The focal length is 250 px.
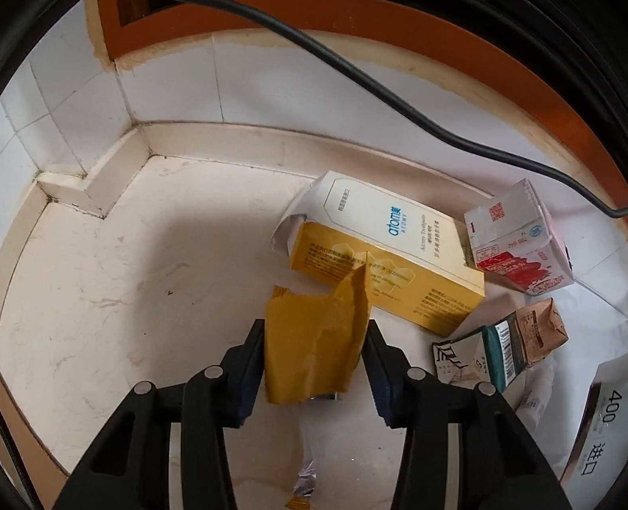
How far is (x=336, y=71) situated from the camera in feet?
0.368

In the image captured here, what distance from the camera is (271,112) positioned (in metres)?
0.148

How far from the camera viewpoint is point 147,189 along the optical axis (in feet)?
0.584

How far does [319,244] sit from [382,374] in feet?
0.220

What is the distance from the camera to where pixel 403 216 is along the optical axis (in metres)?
0.130

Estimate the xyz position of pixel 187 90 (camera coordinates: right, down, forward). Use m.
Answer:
(-0.094, -0.125, 0.136)

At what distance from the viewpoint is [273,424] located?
109 millimetres

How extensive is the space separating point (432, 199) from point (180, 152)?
0.731ft

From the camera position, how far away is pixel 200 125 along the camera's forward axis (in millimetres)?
166

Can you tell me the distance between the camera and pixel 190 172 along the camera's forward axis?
189 mm

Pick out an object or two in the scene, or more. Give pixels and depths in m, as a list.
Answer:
- yellow box (393, 266): 0.117 m
- torn yellow packet (313, 342): 0.084 m
- tabletop (113, 274): 0.139 m

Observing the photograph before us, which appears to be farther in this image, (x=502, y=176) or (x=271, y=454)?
(x=502, y=176)

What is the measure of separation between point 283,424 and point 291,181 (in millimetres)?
169

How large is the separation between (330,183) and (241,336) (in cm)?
10.0

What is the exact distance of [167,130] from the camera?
0.171 m

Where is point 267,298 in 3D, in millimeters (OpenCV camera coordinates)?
(-27, 26, 143)

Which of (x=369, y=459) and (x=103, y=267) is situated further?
(x=103, y=267)

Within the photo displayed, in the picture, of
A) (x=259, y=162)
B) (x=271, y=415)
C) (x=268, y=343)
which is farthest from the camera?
(x=259, y=162)
